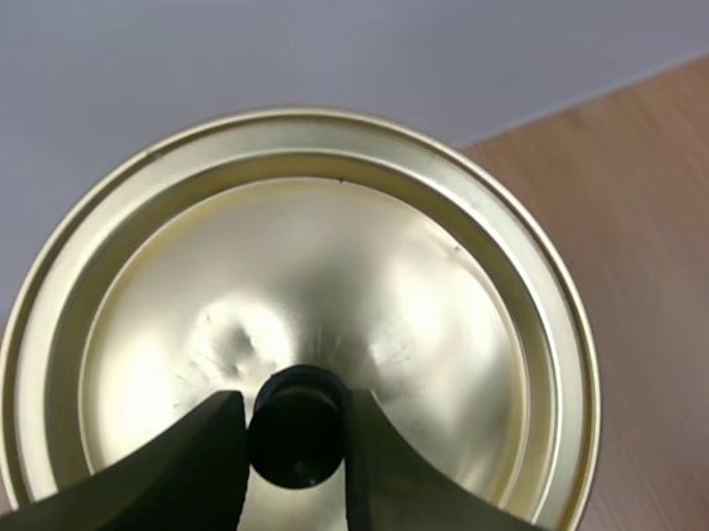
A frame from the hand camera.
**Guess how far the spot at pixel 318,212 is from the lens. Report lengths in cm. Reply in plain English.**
That's 16.0 cm.

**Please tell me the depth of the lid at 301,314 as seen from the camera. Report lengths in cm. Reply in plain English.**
Somewhere near 15.6 cm.

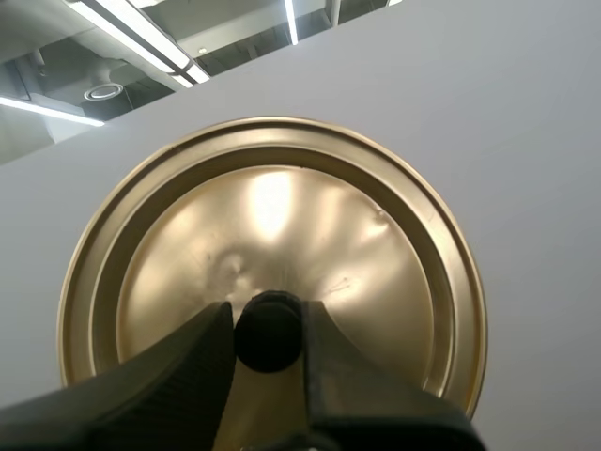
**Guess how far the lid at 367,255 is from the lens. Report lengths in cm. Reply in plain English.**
That's 15.4 cm.

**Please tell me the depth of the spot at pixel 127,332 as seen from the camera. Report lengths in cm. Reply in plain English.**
Somewhere near 15.4 cm.

